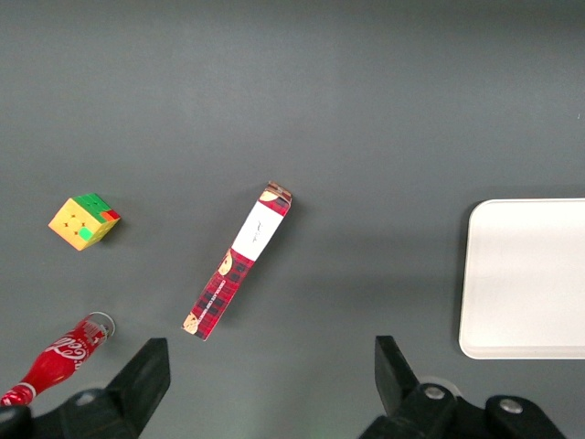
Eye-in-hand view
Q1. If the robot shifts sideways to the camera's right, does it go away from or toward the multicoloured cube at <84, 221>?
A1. Away from

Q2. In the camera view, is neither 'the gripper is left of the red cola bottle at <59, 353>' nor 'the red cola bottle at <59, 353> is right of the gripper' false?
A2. No

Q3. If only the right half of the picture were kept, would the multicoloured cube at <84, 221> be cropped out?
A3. Yes

